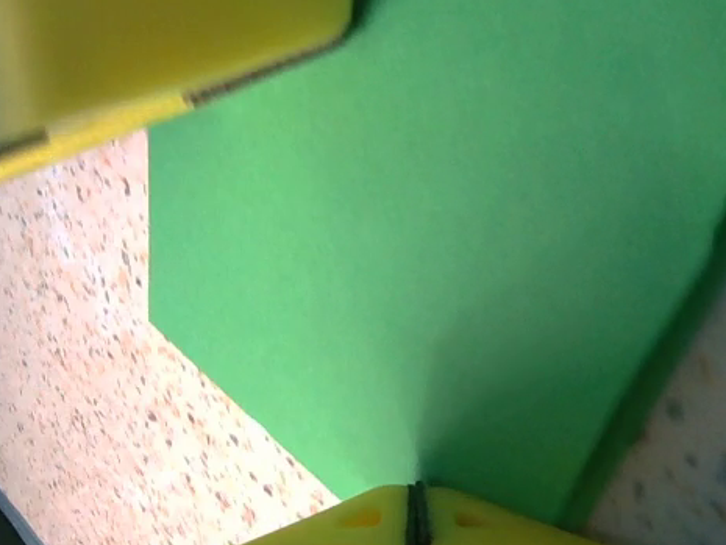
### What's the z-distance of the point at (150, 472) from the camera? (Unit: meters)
Roughly 0.168 meters

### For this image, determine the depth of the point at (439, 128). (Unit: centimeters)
Roughly 7.2 centimeters

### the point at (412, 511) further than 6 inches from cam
No

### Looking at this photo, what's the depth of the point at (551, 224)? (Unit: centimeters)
Roughly 6.5 centimeters

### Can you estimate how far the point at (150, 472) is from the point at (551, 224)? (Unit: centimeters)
Roughly 14.2 centimeters

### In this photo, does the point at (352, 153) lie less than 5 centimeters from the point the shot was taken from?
No

